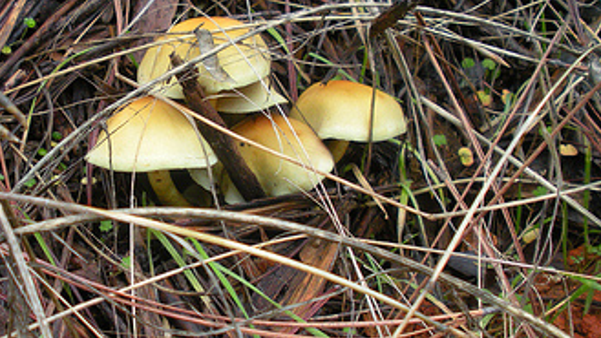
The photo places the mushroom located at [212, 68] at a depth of 7.3 inches.
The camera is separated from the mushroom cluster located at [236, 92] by 8.0 inches.
